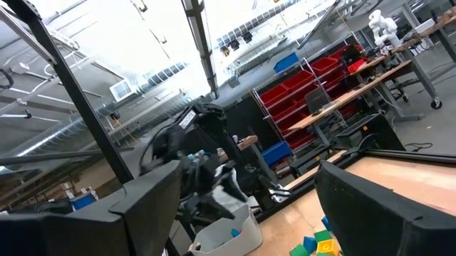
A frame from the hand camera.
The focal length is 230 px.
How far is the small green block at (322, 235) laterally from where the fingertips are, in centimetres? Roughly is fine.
right 18
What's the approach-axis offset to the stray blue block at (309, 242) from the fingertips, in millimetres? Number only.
258
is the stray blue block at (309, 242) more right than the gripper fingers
Yes
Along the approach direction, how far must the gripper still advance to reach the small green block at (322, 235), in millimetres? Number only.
265
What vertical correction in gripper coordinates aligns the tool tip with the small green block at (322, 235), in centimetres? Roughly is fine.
down 31
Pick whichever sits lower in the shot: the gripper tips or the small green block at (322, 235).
The small green block at (322, 235)
